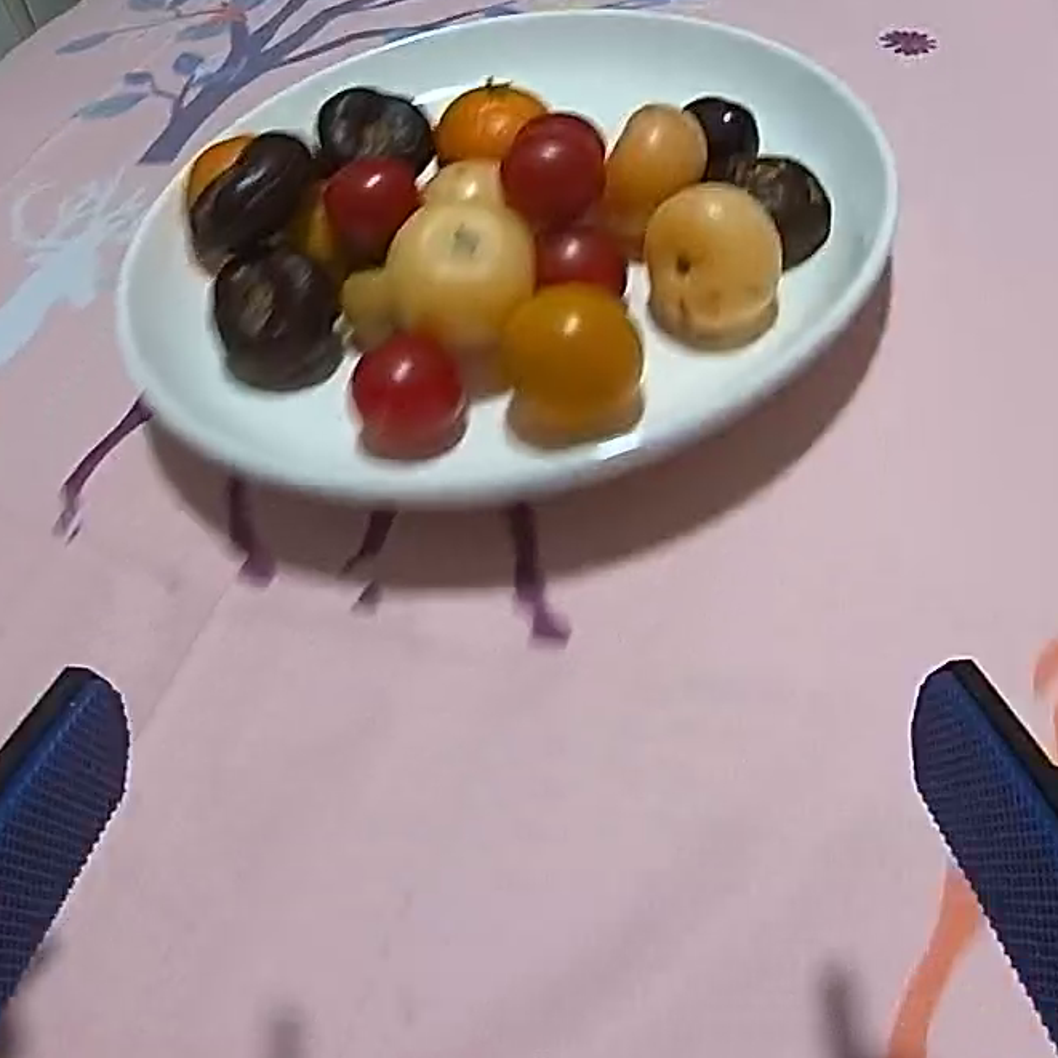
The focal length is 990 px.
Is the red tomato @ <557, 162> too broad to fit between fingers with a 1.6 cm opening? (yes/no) yes
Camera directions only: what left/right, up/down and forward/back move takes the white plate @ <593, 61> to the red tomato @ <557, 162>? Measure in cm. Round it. 2 left; 7 down; 10 back
